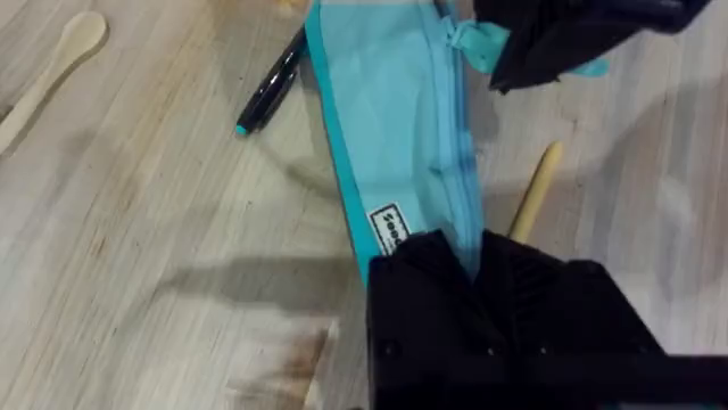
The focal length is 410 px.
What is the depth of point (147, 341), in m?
0.239
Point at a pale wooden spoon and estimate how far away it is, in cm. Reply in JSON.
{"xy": [51, 63], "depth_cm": 27.1}
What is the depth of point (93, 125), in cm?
26.6
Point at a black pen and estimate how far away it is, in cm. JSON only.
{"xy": [273, 79], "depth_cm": 27.7}
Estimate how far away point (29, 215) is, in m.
0.250
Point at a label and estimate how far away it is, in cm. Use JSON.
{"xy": [390, 228], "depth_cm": 21.6}
